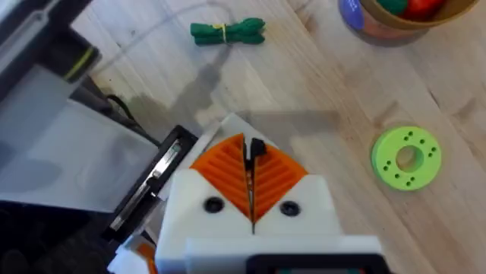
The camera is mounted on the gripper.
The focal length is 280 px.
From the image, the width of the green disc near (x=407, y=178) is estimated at 9.1 cm.
